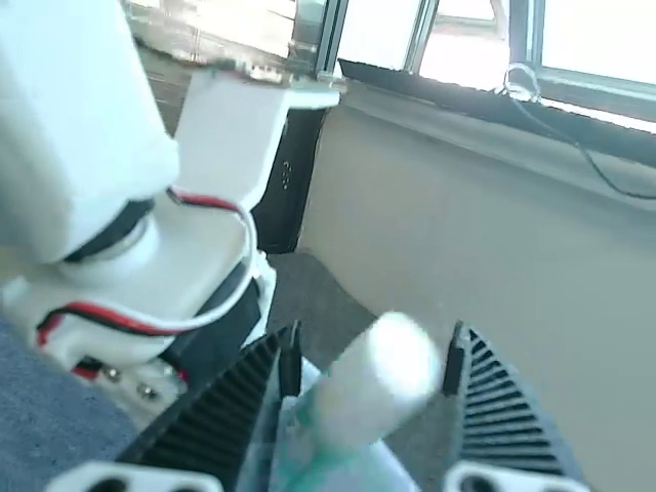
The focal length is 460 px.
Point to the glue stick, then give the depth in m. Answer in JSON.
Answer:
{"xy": [381, 382], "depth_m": 0.111}

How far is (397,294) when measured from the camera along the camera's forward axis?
1.956 ft

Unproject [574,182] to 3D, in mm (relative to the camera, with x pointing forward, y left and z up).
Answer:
(384, -194, 53)

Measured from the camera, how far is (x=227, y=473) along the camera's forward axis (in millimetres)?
79

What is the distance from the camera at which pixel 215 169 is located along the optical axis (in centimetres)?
15.1

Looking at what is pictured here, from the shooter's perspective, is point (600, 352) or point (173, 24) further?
point (173, 24)

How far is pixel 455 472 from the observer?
7.3 cm

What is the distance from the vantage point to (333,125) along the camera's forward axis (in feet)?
2.216

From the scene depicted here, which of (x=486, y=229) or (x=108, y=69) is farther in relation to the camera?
(x=486, y=229)

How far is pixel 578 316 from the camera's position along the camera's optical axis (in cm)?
41.9

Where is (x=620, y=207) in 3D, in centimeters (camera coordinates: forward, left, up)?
(38.0, -23.0, 3.2)

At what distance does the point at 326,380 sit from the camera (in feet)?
0.380

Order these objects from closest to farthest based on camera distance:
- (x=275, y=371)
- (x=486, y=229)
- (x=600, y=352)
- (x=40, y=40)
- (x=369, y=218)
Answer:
(x=40, y=40), (x=275, y=371), (x=600, y=352), (x=486, y=229), (x=369, y=218)

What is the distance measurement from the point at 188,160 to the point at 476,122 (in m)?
0.354

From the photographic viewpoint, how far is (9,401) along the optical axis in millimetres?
360

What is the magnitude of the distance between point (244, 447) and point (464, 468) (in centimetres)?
3.9

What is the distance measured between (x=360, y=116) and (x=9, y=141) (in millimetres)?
579

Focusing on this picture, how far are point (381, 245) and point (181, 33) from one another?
35.6 centimetres
